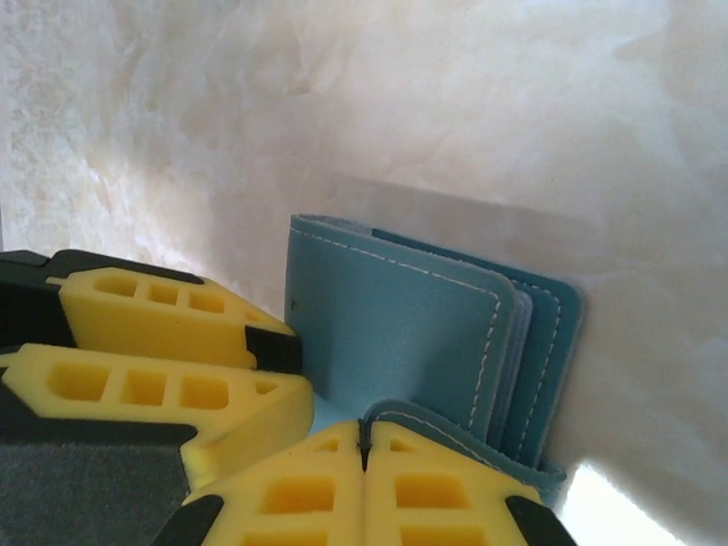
### Is the gap between the camera and the spot at pixel (423, 249) smaller than 23 centimeters?
Yep.

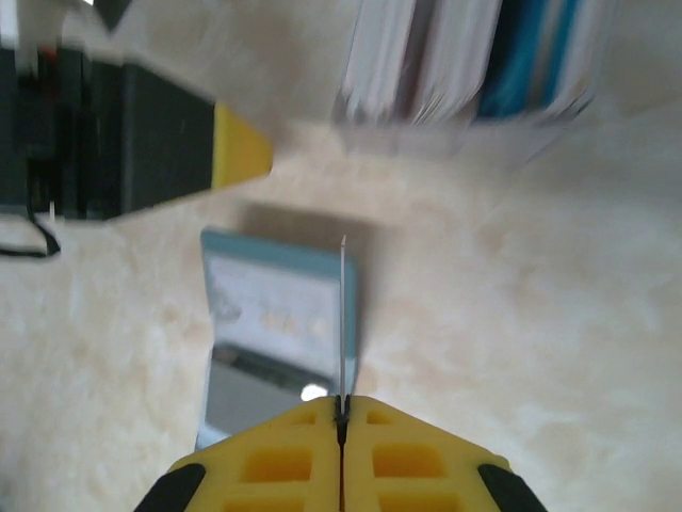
### Is the gap between the camera and the spot at pixel (262, 324) smaller than 18 centimeters?
Nope.

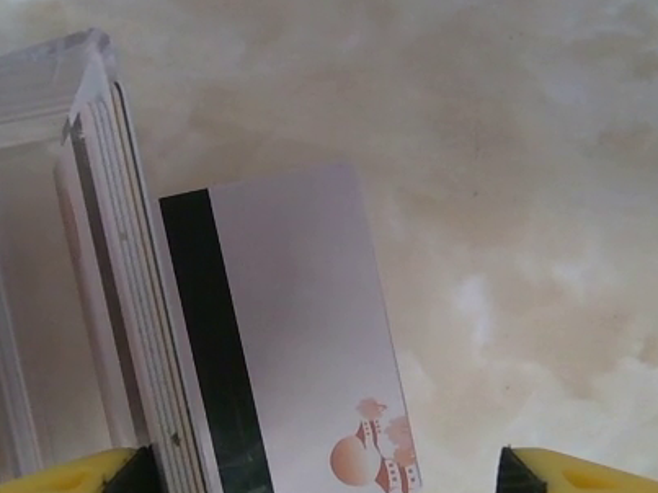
### Is the gap between the camera and the spot at pixel (360, 302) smaller than 12 centimeters?
Nope.

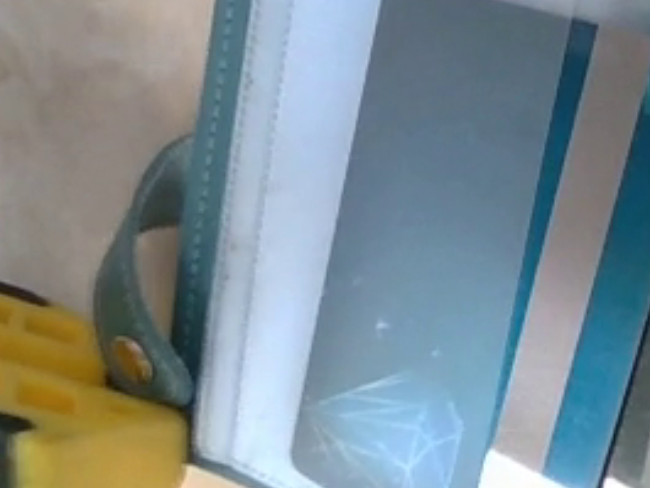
### Is the gap between the camera and the spot at pixel (467, 234) smaller than 40 centimeters?
Yep.

